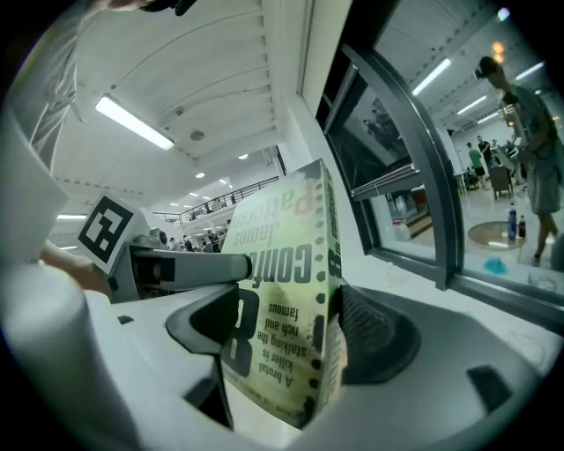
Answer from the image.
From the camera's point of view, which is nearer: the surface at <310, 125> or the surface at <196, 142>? the surface at <310, 125>
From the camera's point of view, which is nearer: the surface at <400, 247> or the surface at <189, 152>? the surface at <400, 247>
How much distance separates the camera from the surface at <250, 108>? about 1.65 m
